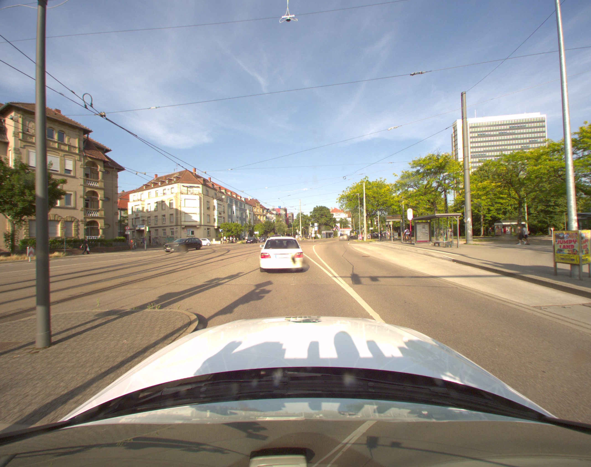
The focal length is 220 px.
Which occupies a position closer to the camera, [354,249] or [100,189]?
[354,249]

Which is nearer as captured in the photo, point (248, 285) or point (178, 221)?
point (248, 285)

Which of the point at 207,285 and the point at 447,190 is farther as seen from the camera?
the point at 447,190

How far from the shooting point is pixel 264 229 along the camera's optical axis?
79.8 m

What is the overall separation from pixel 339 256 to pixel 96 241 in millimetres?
29824

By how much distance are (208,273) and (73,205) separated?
31.2m

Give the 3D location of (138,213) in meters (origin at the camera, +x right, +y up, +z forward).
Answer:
(-41.33, 4.72, 56.89)

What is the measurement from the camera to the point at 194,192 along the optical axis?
52.9 m

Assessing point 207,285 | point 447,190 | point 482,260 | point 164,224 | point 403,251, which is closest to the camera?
point 207,285

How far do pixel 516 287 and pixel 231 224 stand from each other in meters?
60.9

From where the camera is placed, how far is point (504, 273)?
23.3 feet

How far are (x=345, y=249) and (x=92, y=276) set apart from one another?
18.1 m

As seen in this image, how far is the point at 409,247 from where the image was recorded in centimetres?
1812

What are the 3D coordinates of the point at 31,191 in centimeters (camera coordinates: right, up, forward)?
(-2235, 338, 1842)

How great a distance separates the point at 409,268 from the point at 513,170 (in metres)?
27.5

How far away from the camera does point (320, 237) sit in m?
77.4

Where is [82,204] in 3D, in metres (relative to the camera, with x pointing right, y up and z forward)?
(-27.94, 3.55, 28.44)

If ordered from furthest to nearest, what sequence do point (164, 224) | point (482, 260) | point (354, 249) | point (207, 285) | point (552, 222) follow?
point (164, 224)
point (552, 222)
point (354, 249)
point (482, 260)
point (207, 285)

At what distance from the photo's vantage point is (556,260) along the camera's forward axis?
6218mm

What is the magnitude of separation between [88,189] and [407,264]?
3847 centimetres

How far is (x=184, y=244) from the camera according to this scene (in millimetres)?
24316

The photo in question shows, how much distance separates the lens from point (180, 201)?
50992 millimetres

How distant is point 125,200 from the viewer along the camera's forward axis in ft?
220
